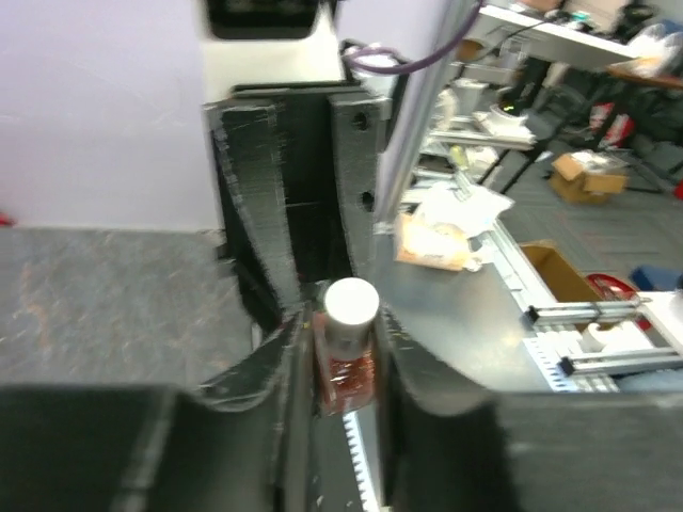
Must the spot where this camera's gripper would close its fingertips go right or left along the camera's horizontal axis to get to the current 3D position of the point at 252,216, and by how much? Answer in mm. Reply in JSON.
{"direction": "left", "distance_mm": 35}

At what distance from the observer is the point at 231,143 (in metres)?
0.156

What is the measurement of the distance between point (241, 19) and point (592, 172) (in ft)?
10.338

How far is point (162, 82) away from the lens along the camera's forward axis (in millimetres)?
629

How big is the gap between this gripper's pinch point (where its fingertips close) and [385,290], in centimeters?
60.7

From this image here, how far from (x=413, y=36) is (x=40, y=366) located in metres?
0.704

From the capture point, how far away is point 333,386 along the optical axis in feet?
0.481

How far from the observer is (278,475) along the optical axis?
3.01 inches

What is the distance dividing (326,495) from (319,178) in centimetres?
43.0

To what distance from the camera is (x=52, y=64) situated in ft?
1.912

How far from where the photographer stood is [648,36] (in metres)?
2.565

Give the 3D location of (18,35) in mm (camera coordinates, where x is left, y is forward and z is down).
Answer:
(438, 552, -295)

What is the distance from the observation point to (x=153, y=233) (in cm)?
73.9

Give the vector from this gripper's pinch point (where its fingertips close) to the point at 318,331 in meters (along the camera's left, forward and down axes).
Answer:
(0.008, -0.003, 0.007)

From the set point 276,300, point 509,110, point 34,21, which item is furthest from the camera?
point 509,110

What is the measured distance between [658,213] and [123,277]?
359.1cm

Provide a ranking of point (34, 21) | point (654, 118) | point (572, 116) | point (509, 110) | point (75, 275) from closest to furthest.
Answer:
point (34, 21) → point (75, 275) → point (509, 110) → point (654, 118) → point (572, 116)

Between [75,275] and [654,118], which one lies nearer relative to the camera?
[75,275]

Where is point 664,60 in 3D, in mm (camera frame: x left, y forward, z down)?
(-1990, 2601, -1240)

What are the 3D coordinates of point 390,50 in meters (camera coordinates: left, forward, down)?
(-0.063, 0.616, -0.306)

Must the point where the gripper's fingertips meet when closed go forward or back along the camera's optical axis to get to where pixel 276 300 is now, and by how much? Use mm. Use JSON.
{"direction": "forward", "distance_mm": 20}

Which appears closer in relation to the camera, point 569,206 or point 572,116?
point 569,206

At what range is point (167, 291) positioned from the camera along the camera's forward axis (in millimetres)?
652

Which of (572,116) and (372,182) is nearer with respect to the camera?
(372,182)

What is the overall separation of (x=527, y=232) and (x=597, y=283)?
772 mm

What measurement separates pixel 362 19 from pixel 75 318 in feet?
1.975

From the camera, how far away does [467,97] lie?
1.321 meters
